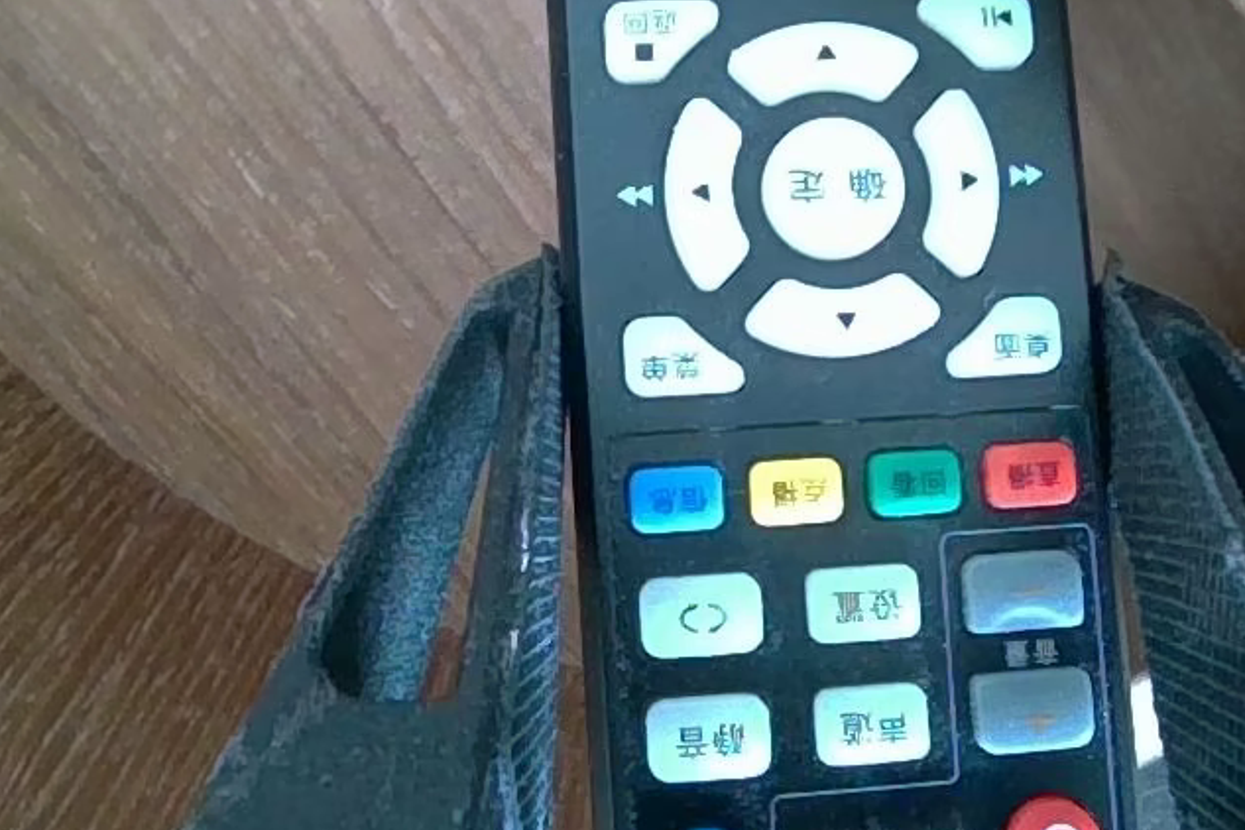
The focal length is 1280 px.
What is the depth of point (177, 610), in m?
0.20
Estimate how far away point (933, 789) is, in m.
0.11
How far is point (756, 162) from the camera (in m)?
0.11
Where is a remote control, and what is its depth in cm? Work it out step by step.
Pixel: (836, 441)
Endpoints: (568, 333), (1089, 288)
Span in the image = √((1089 − 568)² + (333 − 288)²) = 523 px
True span ≈ 4.7 cm
Depth = focal length × true span / span in the image = 1280 × 4.7 / 523 = 11.5 cm
